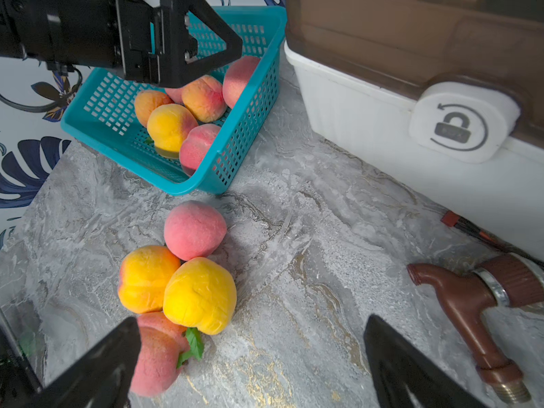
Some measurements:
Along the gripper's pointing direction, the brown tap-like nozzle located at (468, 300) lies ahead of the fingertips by 7.9 cm.
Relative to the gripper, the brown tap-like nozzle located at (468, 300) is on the right.
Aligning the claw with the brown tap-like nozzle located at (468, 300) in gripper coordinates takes 18.4 cm to the right and 7.3 cm down.
